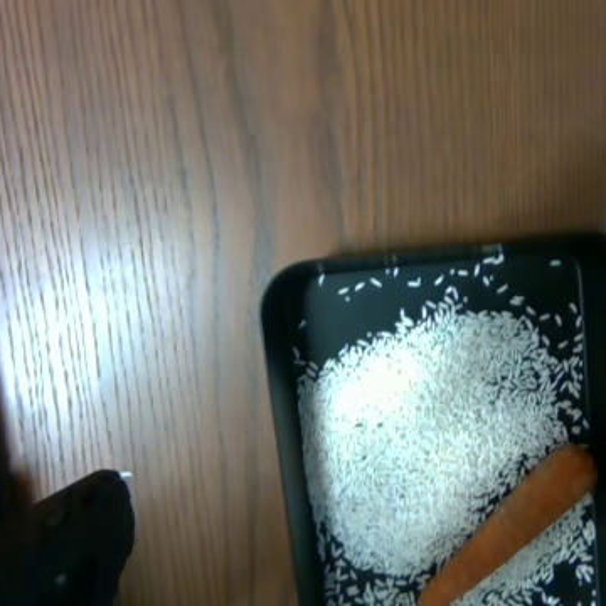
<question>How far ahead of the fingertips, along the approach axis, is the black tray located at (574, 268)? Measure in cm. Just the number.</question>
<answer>21.8</answer>
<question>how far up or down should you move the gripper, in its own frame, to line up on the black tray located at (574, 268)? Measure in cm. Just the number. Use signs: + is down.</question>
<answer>+4.6</answer>
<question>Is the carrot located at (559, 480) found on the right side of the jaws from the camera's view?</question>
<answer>yes</answer>
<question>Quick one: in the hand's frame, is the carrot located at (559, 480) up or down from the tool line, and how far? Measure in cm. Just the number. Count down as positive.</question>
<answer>+14.6</answer>
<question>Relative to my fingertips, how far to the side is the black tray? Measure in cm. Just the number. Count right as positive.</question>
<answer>+10.7</answer>
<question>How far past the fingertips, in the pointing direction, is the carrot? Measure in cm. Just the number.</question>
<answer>15.5</answer>
